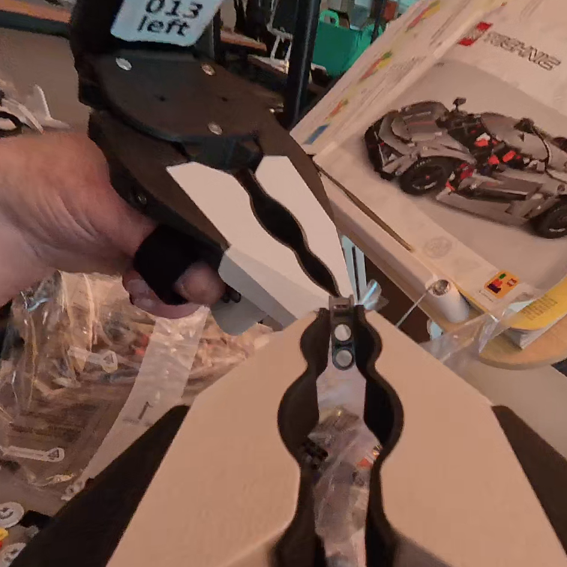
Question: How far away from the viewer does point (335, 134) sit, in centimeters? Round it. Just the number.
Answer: 46

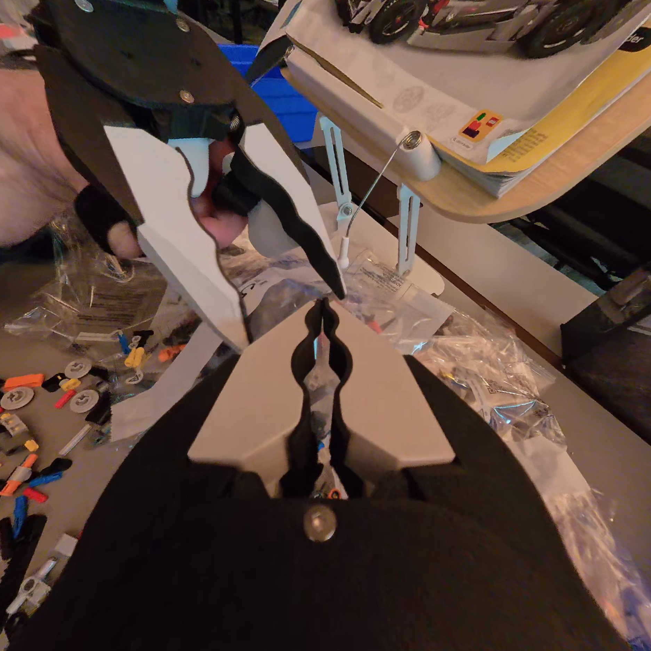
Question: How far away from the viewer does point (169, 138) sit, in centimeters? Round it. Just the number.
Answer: 14

